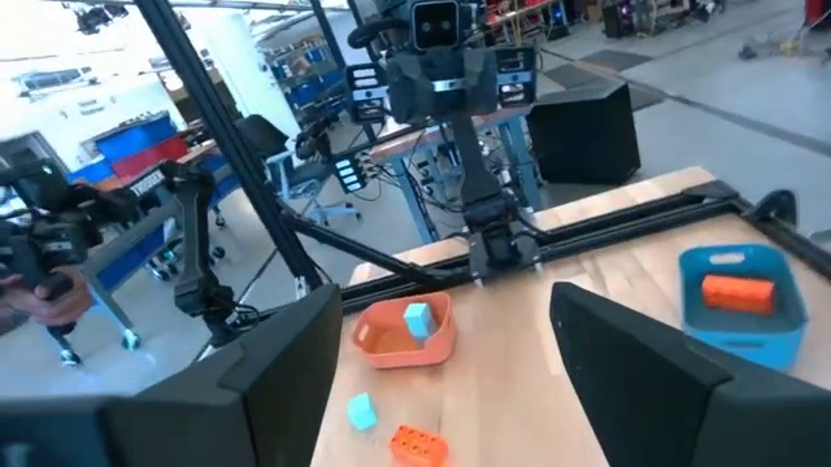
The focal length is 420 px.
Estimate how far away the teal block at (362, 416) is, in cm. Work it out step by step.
Real span ≈ 4.5 cm
Edges: (355, 395), (366, 428)
Span in the image = √((366 - 355)² + (428 - 395)²) = 35 px
Depth = focal length · real span / span in the image = 420 · 4.5 / 35 = 54.0 cm
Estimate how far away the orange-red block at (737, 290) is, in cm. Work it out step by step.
Real span ≈ 4.0 cm
Edges: (736, 311), (739, 277)
Span in the image = √((739 - 736)² + (311 - 277)²) = 34 px
Depth = focal length · real span / span in the image = 420 · 4.0 / 34 = 49.4 cm
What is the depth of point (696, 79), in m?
3.54
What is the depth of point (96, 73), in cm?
432.0
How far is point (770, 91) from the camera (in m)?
2.85
